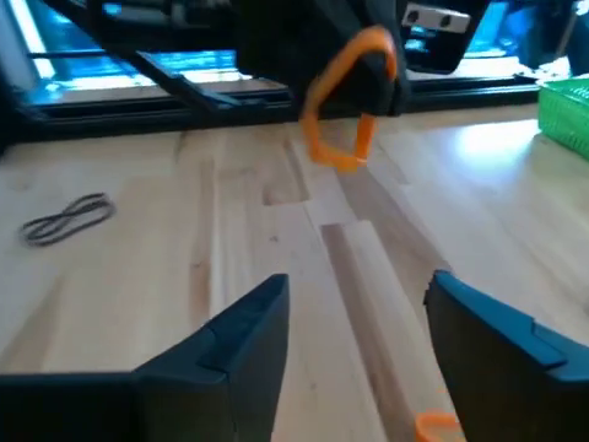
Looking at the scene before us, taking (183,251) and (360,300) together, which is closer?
(360,300)

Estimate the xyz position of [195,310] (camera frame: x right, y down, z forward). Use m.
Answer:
(-0.065, 0.059, 0.268)

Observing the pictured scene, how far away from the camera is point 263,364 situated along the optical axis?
7.5 cm

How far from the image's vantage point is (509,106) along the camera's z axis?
54.1 centimetres

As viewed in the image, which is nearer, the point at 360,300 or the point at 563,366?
the point at 563,366

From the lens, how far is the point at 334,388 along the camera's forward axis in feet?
0.713

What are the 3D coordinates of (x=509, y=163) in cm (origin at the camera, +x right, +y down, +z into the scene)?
(23.0, -6.1, 40.9)

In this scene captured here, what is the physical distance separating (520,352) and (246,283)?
0.237 metres

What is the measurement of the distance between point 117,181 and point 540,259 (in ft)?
1.272

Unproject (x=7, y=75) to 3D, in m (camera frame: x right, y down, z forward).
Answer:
(-0.311, -0.158, 0.455)

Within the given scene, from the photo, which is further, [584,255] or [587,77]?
[587,77]

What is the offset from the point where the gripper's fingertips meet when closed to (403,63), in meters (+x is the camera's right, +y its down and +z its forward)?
(0.016, -0.069, 0.017)

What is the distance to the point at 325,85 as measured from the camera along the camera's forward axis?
0.443 ft

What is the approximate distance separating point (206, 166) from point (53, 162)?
0.550 ft

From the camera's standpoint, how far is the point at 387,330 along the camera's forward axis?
246 mm

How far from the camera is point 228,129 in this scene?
0.502 m

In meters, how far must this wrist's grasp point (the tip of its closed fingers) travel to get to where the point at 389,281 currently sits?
0.181

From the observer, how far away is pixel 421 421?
197mm

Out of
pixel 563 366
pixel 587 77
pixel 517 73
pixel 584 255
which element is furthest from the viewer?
pixel 517 73

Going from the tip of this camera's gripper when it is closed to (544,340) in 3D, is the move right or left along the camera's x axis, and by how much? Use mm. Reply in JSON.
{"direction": "right", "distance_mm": 24}

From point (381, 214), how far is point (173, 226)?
17.7 centimetres

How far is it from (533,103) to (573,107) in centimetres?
15.0

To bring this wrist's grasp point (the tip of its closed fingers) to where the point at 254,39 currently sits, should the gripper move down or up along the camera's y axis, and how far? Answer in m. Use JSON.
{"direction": "up", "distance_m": 0.091}

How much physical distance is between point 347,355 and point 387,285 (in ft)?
0.211

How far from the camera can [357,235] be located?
0.324 m

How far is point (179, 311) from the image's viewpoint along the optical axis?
10.56 inches

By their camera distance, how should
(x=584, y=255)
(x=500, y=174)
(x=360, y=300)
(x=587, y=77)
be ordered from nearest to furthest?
(x=360, y=300)
(x=584, y=255)
(x=500, y=174)
(x=587, y=77)
